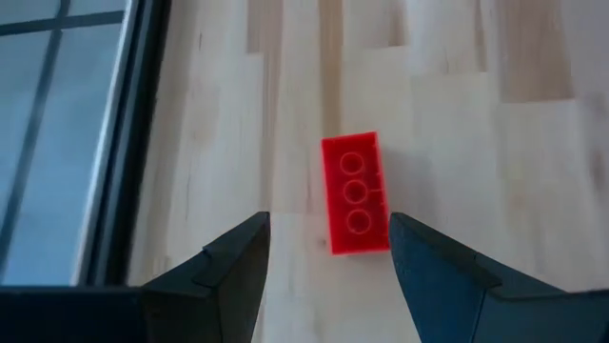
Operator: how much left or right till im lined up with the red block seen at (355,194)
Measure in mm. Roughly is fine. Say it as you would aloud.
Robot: sixteen millimetres to the right
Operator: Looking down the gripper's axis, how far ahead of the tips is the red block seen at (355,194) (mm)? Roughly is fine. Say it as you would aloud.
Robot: fifty-seven millimetres
